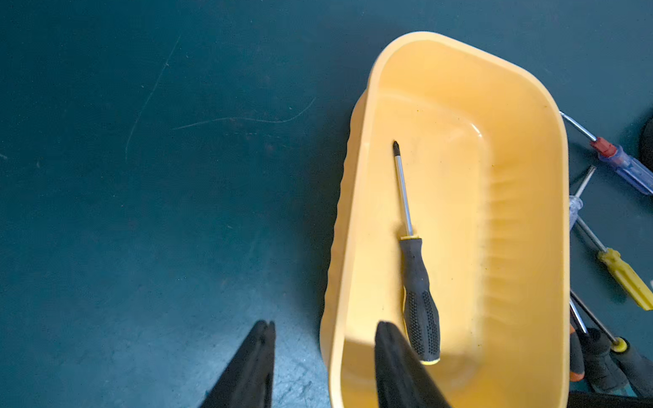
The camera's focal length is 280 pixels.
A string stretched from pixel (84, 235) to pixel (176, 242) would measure 0.052 m.
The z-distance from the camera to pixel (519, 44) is 0.291 m.
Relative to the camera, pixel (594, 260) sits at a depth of 0.292 m.
